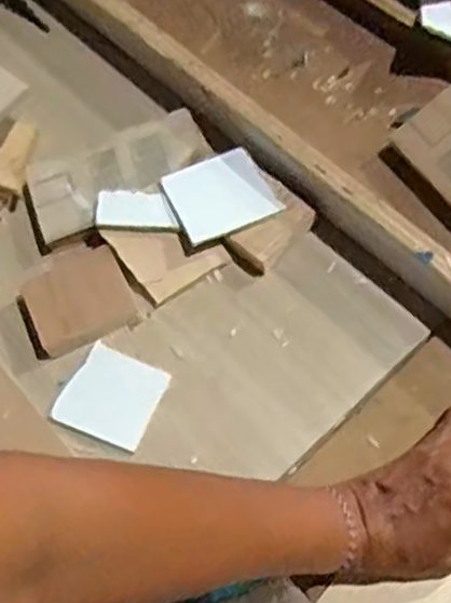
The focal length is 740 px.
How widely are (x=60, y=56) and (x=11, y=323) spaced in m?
0.249

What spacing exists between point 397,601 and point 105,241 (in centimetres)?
30.7

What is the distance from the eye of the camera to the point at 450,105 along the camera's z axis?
0.500 m

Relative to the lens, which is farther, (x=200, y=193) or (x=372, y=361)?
(x=200, y=193)

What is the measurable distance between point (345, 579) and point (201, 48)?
0.412 meters

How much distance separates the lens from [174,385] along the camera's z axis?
0.497 m

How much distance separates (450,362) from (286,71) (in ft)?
0.853

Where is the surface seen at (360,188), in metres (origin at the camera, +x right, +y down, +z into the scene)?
(0.092, -0.077, 0.497)

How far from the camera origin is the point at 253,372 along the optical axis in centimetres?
49.6

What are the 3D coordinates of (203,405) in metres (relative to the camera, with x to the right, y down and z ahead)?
(-0.014, 0.069, 0.488)

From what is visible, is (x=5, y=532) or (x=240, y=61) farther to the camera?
(x=240, y=61)

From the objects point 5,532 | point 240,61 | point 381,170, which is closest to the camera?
point 5,532

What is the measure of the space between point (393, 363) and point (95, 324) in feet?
0.676

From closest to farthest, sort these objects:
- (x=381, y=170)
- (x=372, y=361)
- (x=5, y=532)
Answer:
(x=5, y=532)
(x=372, y=361)
(x=381, y=170)

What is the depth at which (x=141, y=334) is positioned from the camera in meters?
0.517

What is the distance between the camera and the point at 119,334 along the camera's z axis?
0.518 metres

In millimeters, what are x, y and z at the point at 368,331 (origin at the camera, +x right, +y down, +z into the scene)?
(97, 20, 495)

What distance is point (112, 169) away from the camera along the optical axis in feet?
1.855

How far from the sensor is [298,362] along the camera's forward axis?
1.622ft

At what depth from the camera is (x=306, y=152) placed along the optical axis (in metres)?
0.519

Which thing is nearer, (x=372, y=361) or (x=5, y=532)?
(x=5, y=532)

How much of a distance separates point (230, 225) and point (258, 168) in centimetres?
5.4

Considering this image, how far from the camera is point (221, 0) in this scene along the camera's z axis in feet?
1.995
